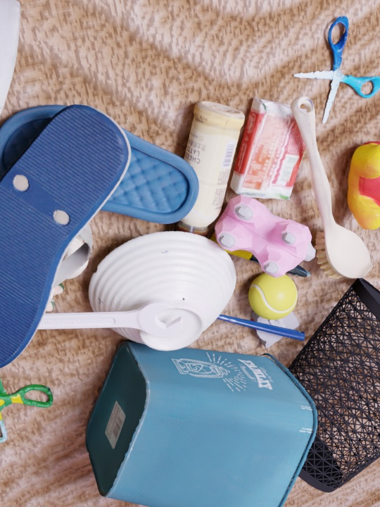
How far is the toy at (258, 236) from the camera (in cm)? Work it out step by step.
Edges: (223, 210), (314, 258)
Real size parallel to the image plane ≈ 12.6 cm
Size in pixels = √((314 - 223)² + (258 - 210)²) = 103 px
Focal length ≈ 650 px
Depth = focal length × real size / size in pixels = 650 × 12.6 / 103 = 79.5 cm
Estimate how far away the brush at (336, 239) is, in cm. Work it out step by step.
Edges: (292, 102), (357, 278)
Real size parallel to the image plane ≈ 23.3 cm
Size in pixels = √((357 - 292)² + (278 - 102)²) = 188 px
Depth = focal length × real size / size in pixels = 650 × 23.3 / 188 = 80.6 cm
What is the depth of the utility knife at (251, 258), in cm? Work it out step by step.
Edges: (210, 239), (310, 272)
Real size parallel to the image plane ≈ 13.8 cm
Size in pixels = √((310 - 210)² + (272 - 239)²) = 105 px
Depth = focal length × real size / size in pixels = 650 × 13.8 / 105 = 85.4 cm
